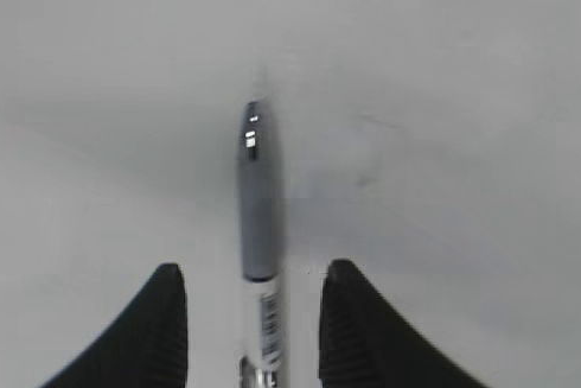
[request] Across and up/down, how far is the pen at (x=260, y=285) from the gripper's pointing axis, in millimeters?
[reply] 4 mm right; 44 mm down.
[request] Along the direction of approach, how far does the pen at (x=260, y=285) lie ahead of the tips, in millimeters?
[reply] 57 mm forward.
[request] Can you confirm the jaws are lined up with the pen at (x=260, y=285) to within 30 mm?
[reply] no
